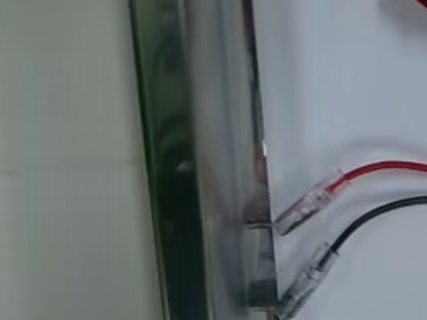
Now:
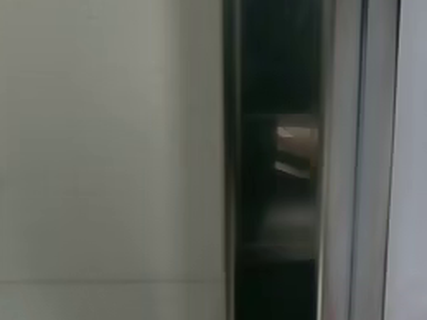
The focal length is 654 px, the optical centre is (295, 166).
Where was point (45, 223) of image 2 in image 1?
[47, 126]
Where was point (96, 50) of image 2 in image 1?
[73, 13]
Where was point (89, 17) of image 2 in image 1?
out of view
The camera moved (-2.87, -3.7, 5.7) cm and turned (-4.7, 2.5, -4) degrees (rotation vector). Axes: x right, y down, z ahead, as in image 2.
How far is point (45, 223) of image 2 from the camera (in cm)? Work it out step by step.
Match in image 1: (47, 126)
Lens distortion: small
Corrected for the turn = (47, 126) rotated by (4.7, -2.5, 4) degrees = (17, 52)
Shift in y = 52 - 223 = -171 px
Pixels from centre = 52 - 166 = -114 px
Depth = (focal length × move down - pixels from centre × move ahead) / shift = (654 × (-3.7) - (-114) × 5.7) / (-171) = (-2419.8 - (-649.8)) / (-171) = -1770 / (-171) = 10.4 cm
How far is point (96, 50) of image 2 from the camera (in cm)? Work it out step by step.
Match in image 1: (73, 13)
Lens distortion: small
Corrected for the turn = (73, 13) rotated by (4.7, -2.5, 4) degrees = (49, -65)
Shift in y = -65 - 50 = -115 px
Pixels from centre = -65 - 166 = -231 px
Depth = (focal length × move down - pixels from centre × move ahead) / shift = (654 × (-3.7) - (-231) × 5.7) / (-115) = (-2419.8 - (-1316.7)) / (-115) = -1103.1 / (-115) = 9.6 cm
